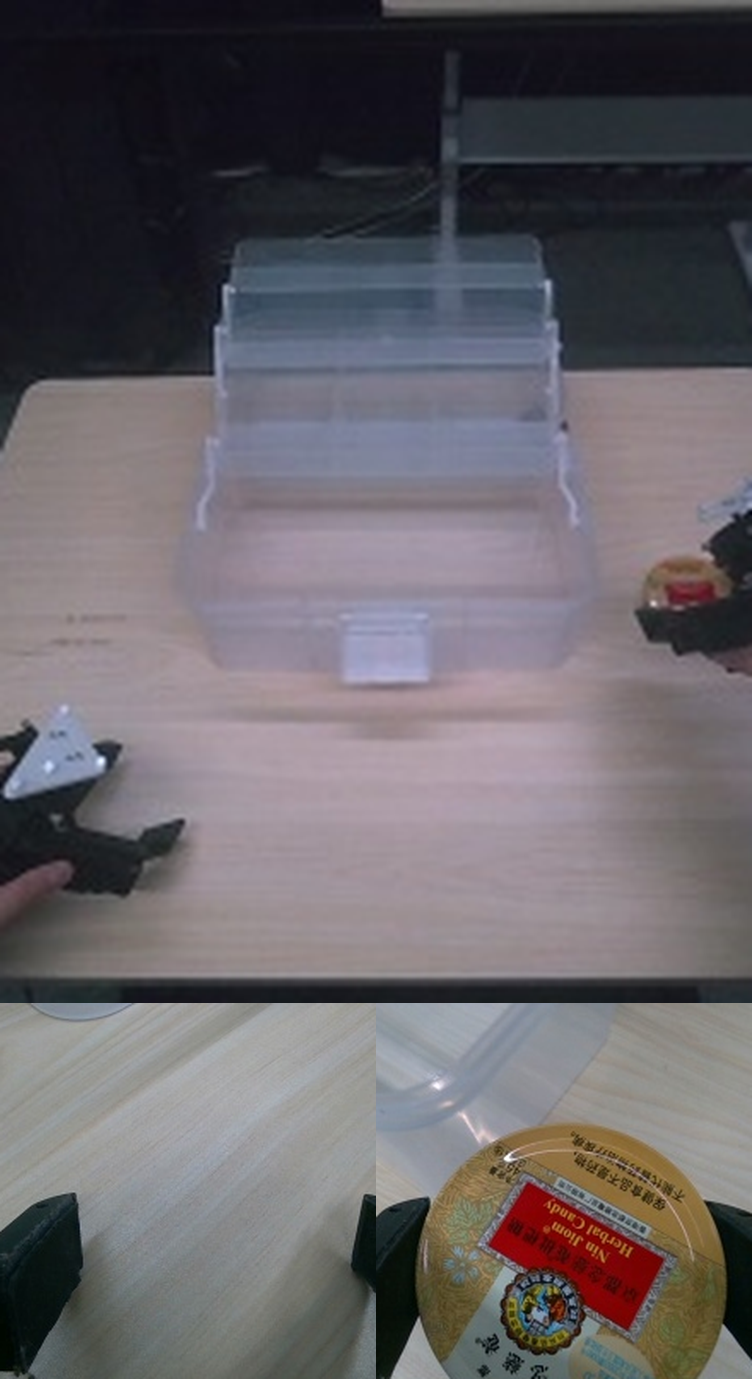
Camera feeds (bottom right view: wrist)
Prompt: At what distance from the camera does pixel (692, 1318) appear?
Response: approx. 8.0 cm

Prompt: I want to know how far pixel (723, 1110) is from the round gold candy tin at (573, 1261).
Response: approx. 19.9 cm

Prompt: Of the two, pixel (667, 1145) and the round gold candy tin at (573, 1261), which one is farther back?
Response: pixel (667, 1145)

Prompt: Check which of pixel (496, 1315) and pixel (506, 1092) is farther from the camera.
Response: pixel (506, 1092)

Prompt: Which is nearer in depth, pixel (594, 1364) or pixel (723, 1110)?
Response: pixel (594, 1364)

Prompt: How far apart, point to point, are pixel (525, 1234) and pixel (496, 1315)?
Response: approx. 1.8 cm

